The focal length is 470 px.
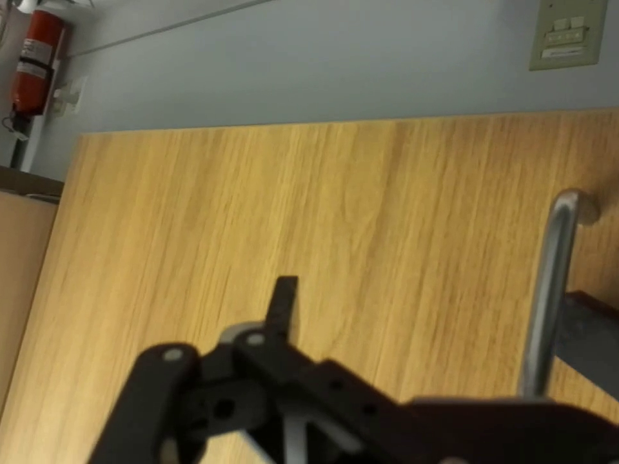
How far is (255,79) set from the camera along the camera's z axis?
945 mm

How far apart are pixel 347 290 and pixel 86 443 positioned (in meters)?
0.24

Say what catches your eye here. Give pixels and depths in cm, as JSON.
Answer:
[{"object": "slim silver handle", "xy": [551, 276], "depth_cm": 15.2}]

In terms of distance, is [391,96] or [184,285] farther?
[391,96]

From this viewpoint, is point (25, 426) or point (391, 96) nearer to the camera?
point (25, 426)

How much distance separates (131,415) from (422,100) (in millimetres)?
665

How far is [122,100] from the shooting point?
132.2 centimetres

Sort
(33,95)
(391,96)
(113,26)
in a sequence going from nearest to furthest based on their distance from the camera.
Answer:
(391,96) < (113,26) < (33,95)

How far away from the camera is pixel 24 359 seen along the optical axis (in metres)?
0.42

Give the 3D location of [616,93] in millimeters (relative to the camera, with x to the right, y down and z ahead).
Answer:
(346, -157, 517)

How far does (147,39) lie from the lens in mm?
1273

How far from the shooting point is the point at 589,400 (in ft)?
0.50

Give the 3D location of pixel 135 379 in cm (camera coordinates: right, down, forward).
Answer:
(-3.7, 3.1, 10.1)

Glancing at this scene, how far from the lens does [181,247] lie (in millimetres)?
307

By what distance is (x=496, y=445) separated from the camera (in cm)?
8.2

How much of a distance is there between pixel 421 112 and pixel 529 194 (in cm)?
53.4

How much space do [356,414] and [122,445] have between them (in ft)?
0.14

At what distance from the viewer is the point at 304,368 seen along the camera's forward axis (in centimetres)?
9.7
